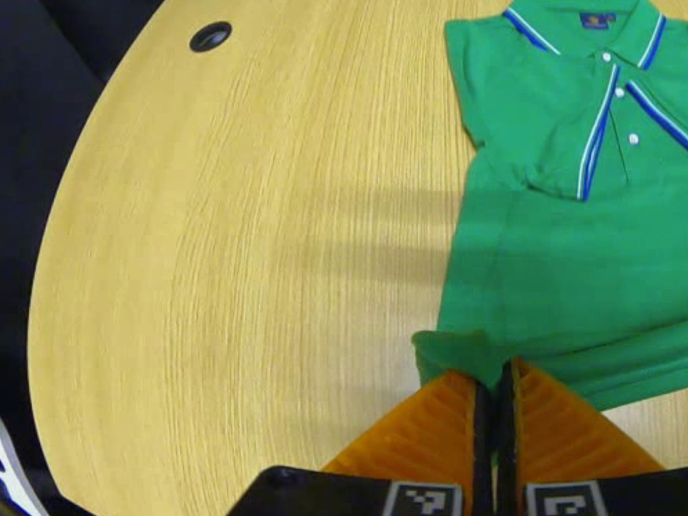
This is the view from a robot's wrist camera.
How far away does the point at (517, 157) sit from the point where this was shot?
The depth of the point at (517, 157) is 30.0cm.
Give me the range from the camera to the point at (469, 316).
The distance between the lens and the point at (469, 316) is 26.9cm.
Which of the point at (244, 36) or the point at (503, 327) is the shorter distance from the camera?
Of the point at (244, 36) and the point at (503, 327), the shallower in depth is the point at (503, 327).
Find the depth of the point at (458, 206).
The distance between the lens and the point at (458, 206) is 30.1cm.
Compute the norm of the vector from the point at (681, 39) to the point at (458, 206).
distance from the point at (681, 39) to the point at (458, 206) is roughly 31.2cm
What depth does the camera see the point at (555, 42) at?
From the look of it, the point at (555, 42) is 32.1cm from the camera.
